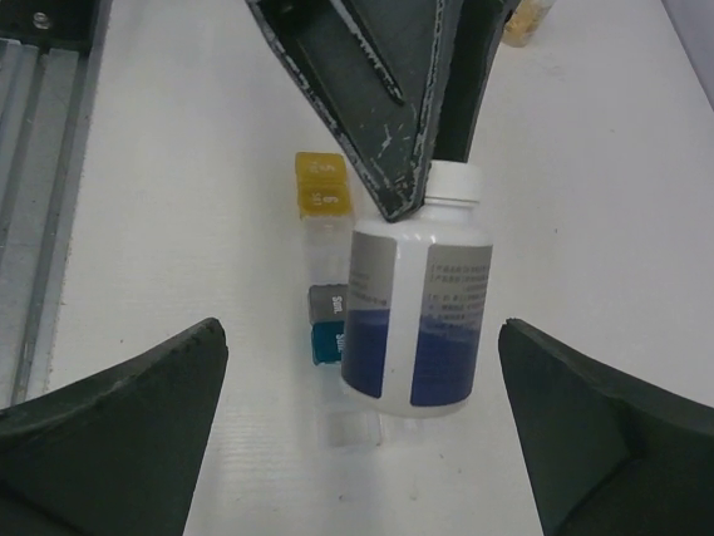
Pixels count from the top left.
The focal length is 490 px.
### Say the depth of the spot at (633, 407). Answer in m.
0.077

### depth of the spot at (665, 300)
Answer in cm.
45.9

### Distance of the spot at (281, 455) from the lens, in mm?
322

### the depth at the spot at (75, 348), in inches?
12.6

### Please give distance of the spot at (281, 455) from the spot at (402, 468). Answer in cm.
8.4

